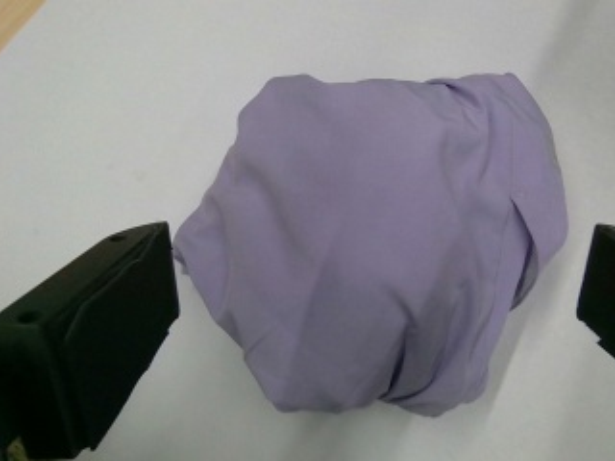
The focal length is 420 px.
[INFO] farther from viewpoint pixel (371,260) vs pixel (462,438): pixel (462,438)
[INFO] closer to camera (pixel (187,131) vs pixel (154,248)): pixel (154,248)
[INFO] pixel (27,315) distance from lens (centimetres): 6.3
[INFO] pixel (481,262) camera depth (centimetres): 15.1
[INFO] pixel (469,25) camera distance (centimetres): 25.4
